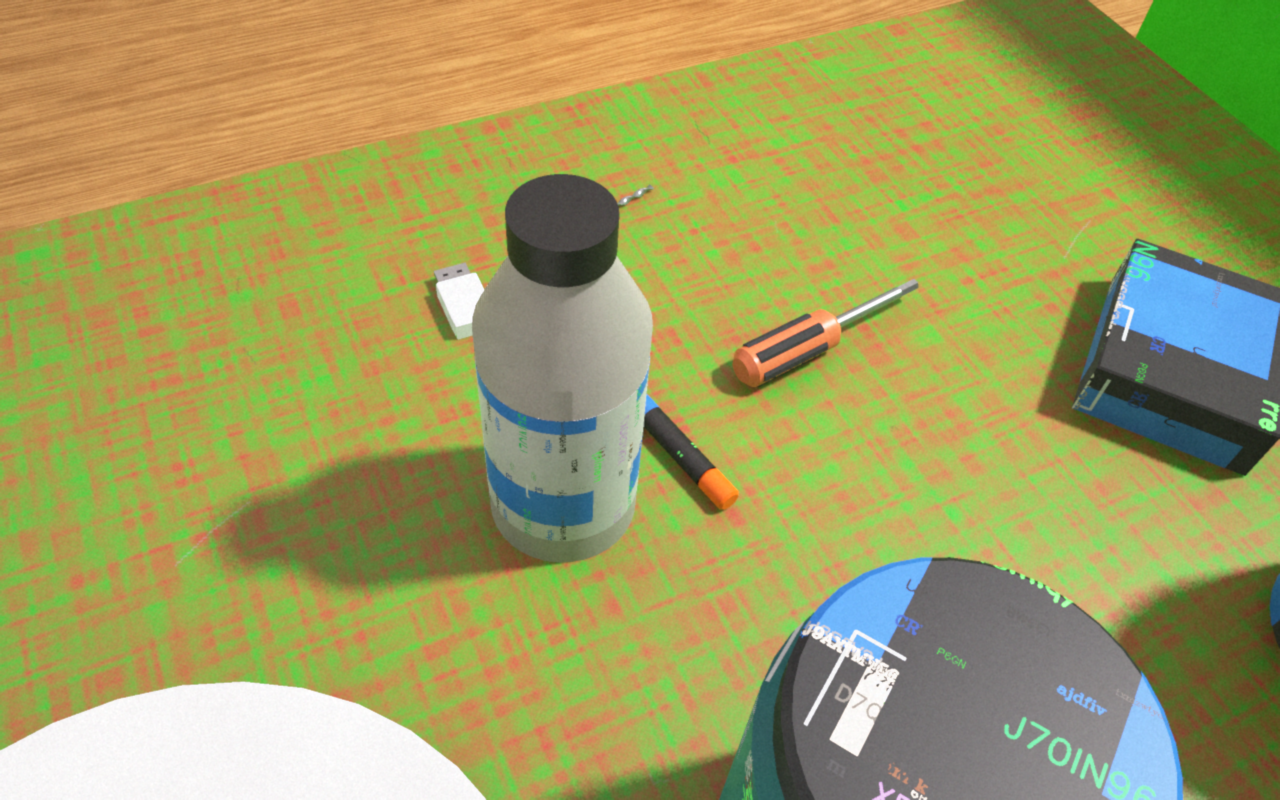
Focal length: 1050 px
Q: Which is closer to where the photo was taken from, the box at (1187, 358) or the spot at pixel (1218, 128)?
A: the box at (1187, 358)
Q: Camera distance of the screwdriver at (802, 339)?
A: 41.7 centimetres
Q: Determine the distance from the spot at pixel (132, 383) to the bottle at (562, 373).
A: 21.0 centimetres
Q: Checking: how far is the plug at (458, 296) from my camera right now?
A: 43.3 centimetres
